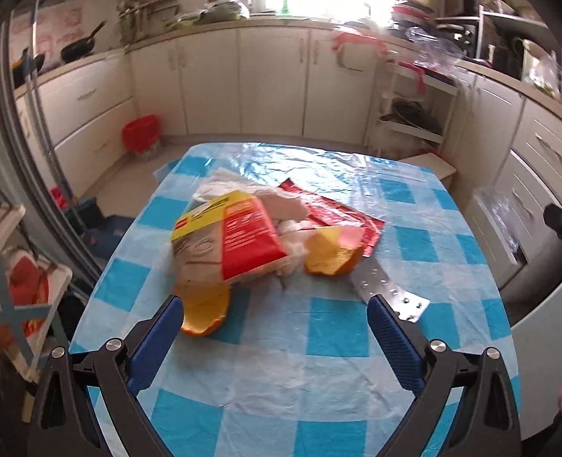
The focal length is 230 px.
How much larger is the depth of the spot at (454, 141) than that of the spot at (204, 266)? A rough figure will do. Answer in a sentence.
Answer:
The depth gap between the spot at (204, 266) and the farther spot at (454, 141) is 25 inches.
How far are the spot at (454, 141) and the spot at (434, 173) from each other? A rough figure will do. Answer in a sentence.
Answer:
The Euclidean distance from the spot at (454, 141) to the spot at (434, 173) measures 12 inches.
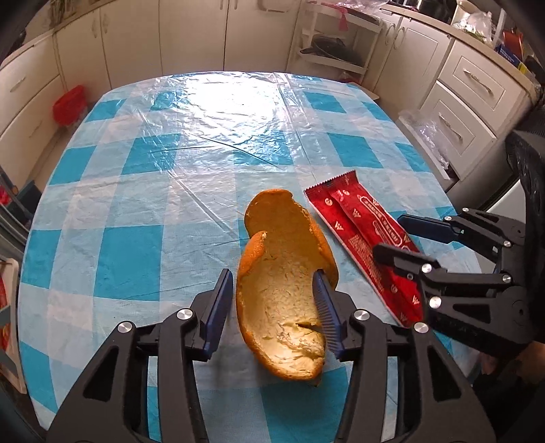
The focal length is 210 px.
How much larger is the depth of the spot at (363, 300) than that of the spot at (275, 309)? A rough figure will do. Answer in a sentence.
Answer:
The depth gap between the spot at (275, 309) and the farther spot at (363, 300) is 1 inch.
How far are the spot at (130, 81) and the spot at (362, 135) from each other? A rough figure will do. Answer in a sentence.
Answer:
The Euclidean distance from the spot at (130, 81) to the spot at (362, 135) measures 54 inches.
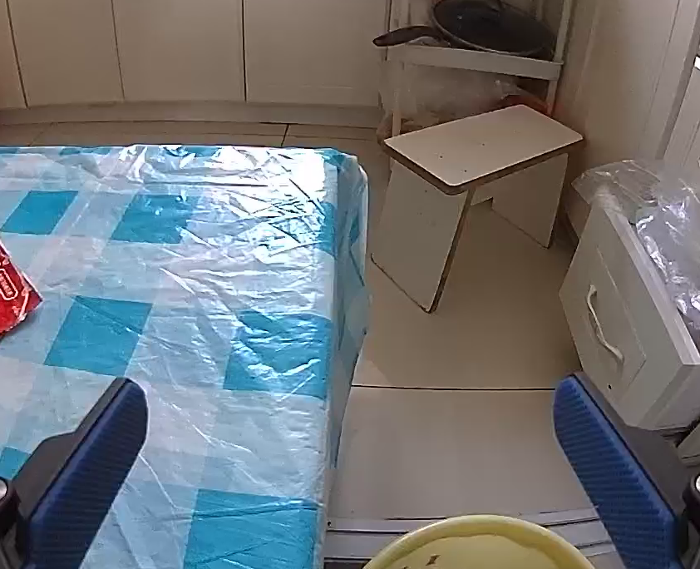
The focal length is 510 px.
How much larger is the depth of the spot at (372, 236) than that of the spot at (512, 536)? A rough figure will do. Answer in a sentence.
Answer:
The depth gap between the spot at (512, 536) and the farther spot at (372, 236) is 26 inches.
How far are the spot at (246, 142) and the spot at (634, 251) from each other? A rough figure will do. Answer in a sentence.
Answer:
The Euclidean distance from the spot at (246, 142) to the spot at (634, 251) measures 40 inches.
